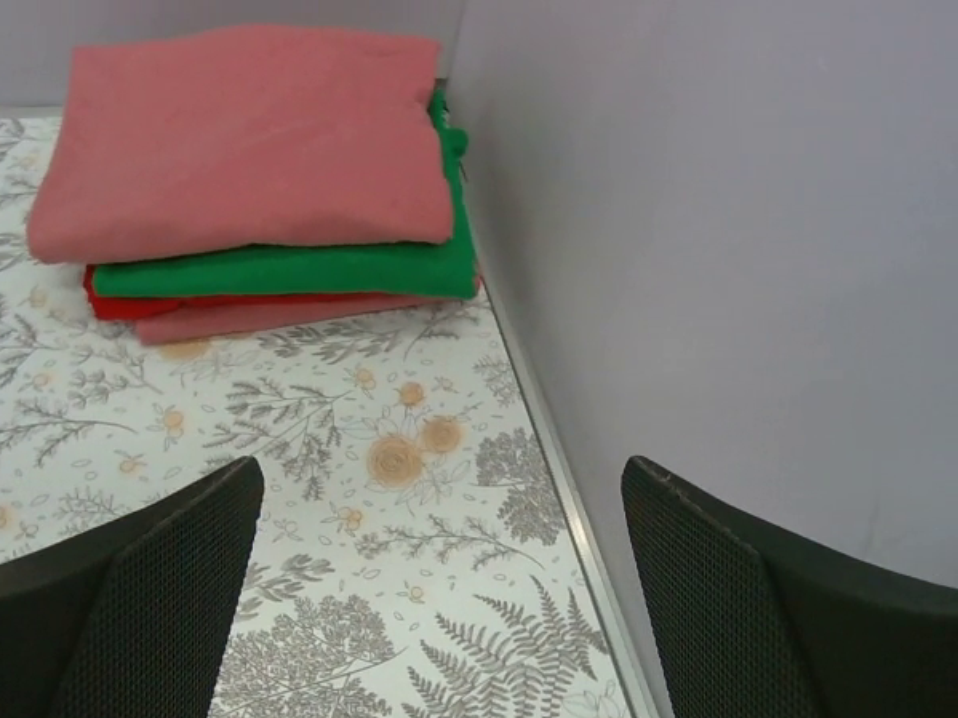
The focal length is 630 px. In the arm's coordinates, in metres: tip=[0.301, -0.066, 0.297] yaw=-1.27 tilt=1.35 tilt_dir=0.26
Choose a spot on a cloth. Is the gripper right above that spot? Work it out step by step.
Cloth: pixel (231, 136)
Where the gripper would land: (362, 622)
Gap right in the image: about -0.114 m
Gap up in the image: about 0.293 m
Image right, in the arm's axes = (cos(yaw), sin(yaw)) = (cos(-1.27), sin(-1.27)) = (0.296, -0.955)
Image up, in the arm's axes = (-sin(yaw), cos(yaw)) = (0.955, 0.296)
Move = gap right * image right + gap up * image up = -0.114 * (0.296, -0.955) + 0.293 * (0.955, 0.296) = (0.246, 0.196) m
Goal = tip + move = (0.301, -0.066) + (0.246, 0.196) = (0.547, 0.130) m
Distance to move = sqrt(0.246^2 + 0.196^2) = 0.315 m
Lined up (within 0.02 m)? 0.315 >= 0.02, so no
